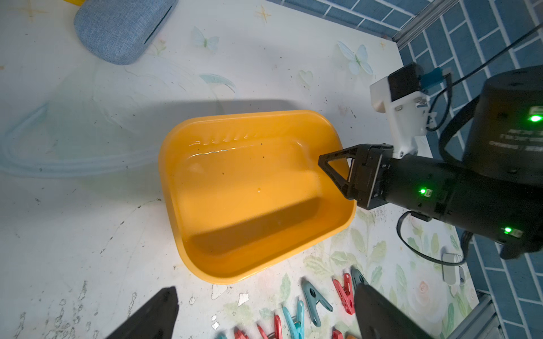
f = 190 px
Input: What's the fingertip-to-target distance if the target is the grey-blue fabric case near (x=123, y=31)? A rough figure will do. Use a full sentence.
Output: The grey-blue fabric case near (x=123, y=31) sits 30 cm from the gripper's fingertips.
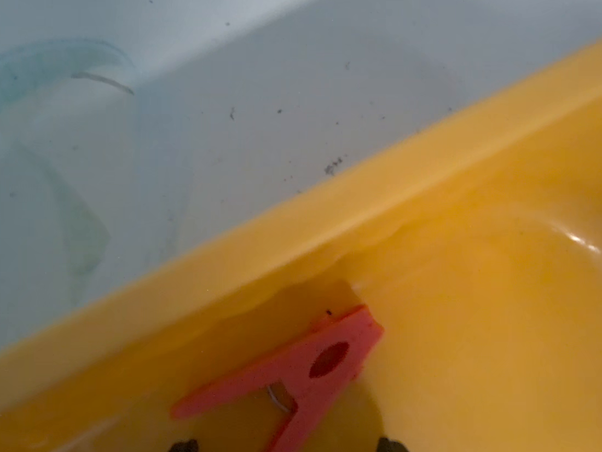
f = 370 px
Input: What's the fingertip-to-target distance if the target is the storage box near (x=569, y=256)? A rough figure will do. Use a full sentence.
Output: The storage box near (x=569, y=256) sits 9 cm from the gripper's fingertips.
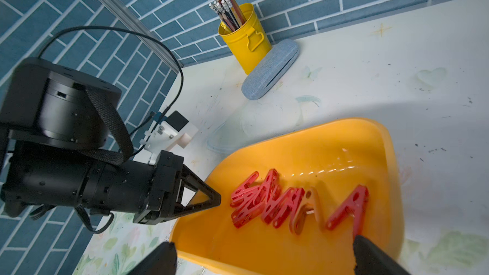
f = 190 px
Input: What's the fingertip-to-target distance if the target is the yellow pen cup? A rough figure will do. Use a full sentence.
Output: The yellow pen cup sits 40 cm from the gripper's fingertips.
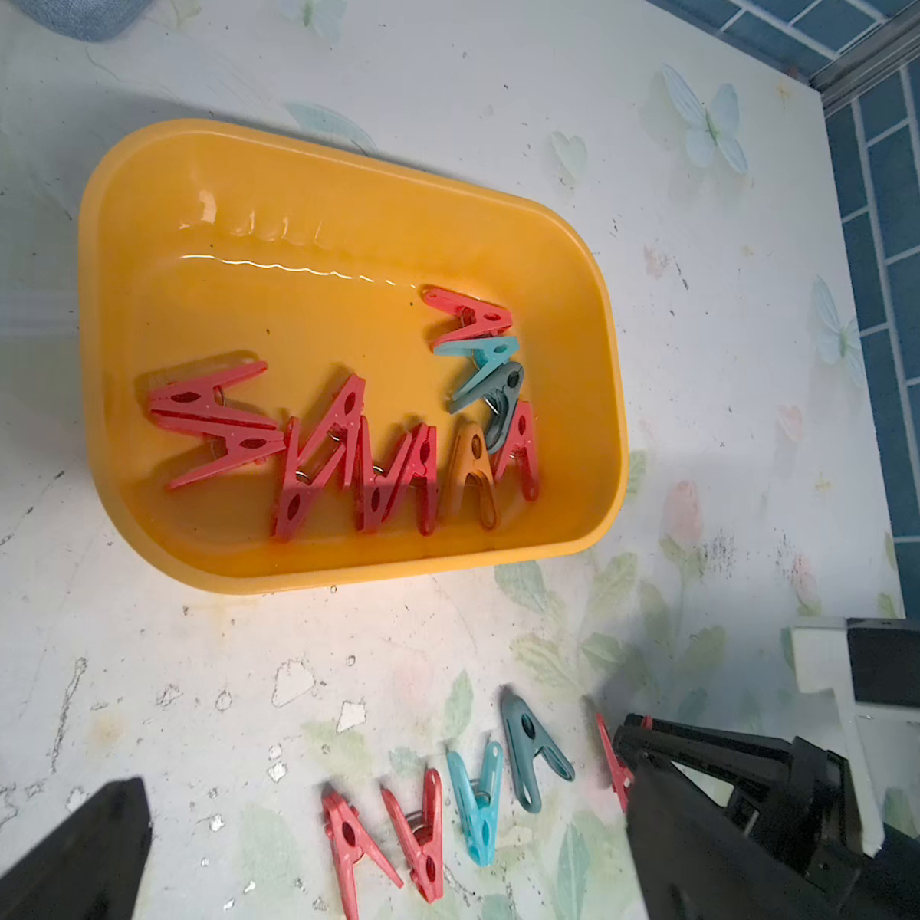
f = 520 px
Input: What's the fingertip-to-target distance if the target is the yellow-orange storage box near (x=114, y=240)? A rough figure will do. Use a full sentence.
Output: The yellow-orange storage box sits 19 cm from the gripper's fingertips.
